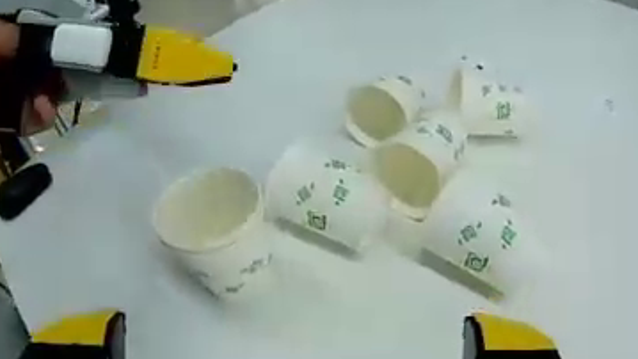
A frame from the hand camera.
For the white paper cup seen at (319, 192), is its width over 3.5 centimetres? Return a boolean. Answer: true
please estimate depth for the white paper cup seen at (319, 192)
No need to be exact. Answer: Looks like 27 centimetres.
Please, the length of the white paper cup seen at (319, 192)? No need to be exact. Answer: Somewhere around 9 centimetres.
